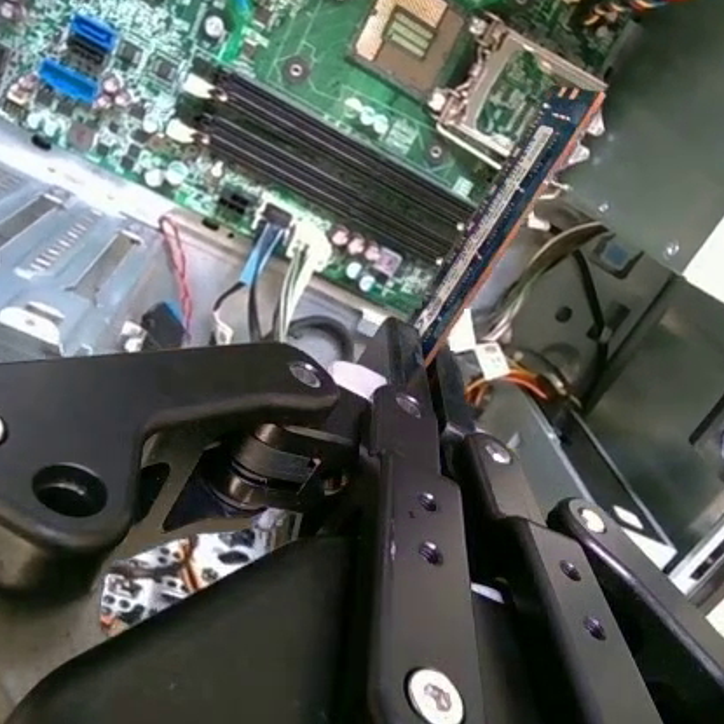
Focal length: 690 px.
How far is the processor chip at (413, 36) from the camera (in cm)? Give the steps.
Real size ≈ 4.0 cm
Opposite edges: (371, 13), (449, 56)
Size in the image = √((449 - 371)² + (56 - 13)²) = 89 px
Depth = focal length × real size / size in the image = 690 × 4.0 / 89 = 31.0 cm
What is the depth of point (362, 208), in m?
0.338
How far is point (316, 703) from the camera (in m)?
0.066
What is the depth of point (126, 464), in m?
0.073
